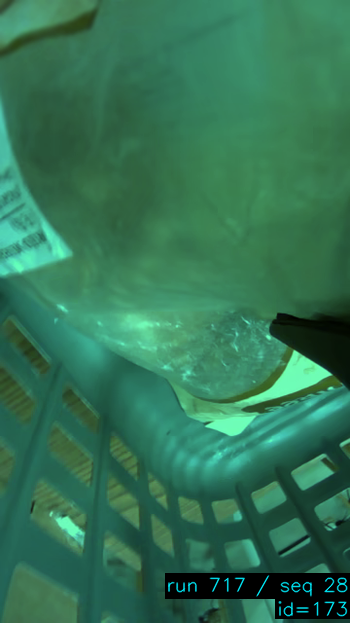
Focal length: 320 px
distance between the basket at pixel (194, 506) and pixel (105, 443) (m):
0.081
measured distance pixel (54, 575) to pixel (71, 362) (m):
0.076
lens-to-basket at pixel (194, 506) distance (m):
0.183
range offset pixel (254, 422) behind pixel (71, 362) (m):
0.059
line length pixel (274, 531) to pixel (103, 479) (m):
0.115
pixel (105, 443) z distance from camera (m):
0.141
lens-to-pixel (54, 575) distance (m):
0.083
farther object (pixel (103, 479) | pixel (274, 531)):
pixel (274, 531)
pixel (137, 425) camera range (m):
0.169
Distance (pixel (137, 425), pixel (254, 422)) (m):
0.078
